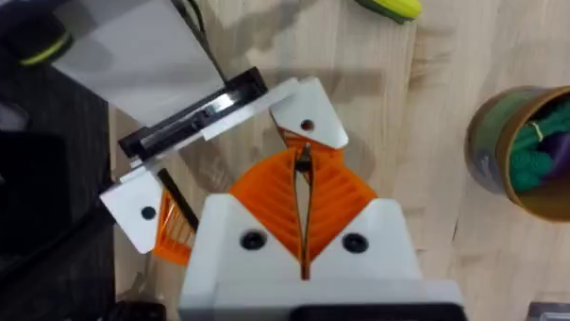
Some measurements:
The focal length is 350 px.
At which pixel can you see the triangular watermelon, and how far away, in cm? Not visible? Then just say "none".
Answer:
none
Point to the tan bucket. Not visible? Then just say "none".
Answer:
(535, 151)
